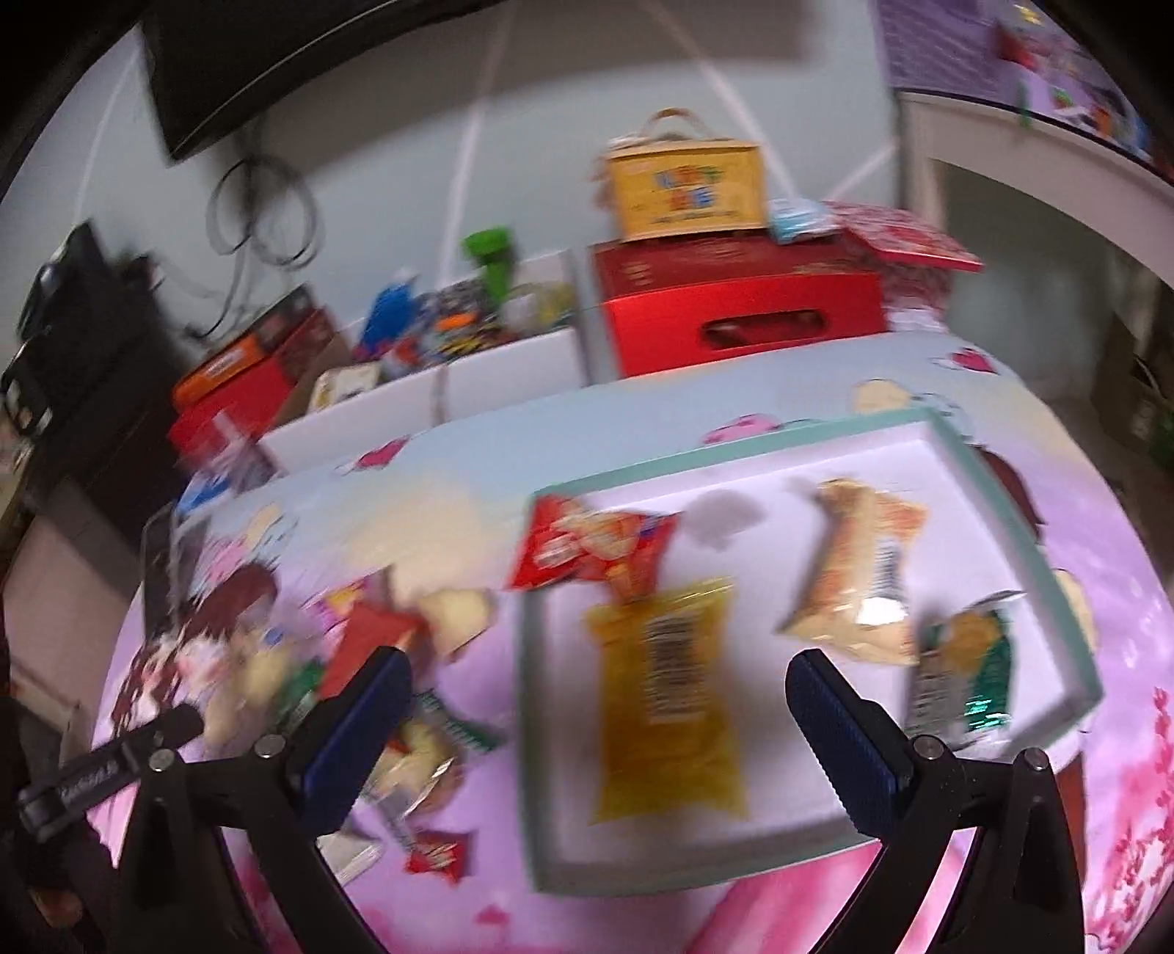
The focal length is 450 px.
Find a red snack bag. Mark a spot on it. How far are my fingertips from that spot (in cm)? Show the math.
Where the fingertips would meet: at (598, 642), depth ≈ 12.9 cm
Red snack bag: at (617, 548), depth ≈ 23.0 cm
Ahead = object depth - fingertip depth = 23.0 - 12.9 = 10.1 cm
Right of the fingertips ≈ 1.1 cm
Down from the fingertips ≈ -2.1 cm
Total distance = √(ahead² + right² + down²) = √(10.1² + 1.1² + (-2.1)²) = 10.4 cm
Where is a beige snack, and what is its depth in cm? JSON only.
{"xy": [853, 607], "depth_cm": 17.8}
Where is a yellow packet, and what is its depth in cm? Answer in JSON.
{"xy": [670, 750], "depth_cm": 18.9}
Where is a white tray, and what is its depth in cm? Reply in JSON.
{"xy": [972, 551], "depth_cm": 20.1}
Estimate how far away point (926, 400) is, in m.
0.282
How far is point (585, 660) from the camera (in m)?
0.231
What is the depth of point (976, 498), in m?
0.214
